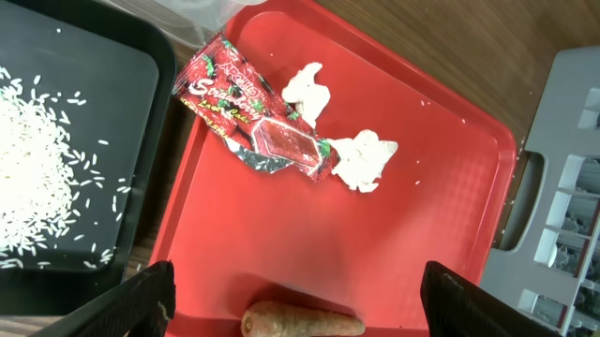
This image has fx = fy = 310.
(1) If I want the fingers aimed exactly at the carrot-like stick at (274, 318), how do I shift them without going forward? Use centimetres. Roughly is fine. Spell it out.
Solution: left: two centimetres and down: fifteen centimetres
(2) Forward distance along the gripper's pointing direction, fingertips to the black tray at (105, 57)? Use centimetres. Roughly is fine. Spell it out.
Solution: fifteen centimetres
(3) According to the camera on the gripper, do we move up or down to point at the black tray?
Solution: up
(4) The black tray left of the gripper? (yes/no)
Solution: yes
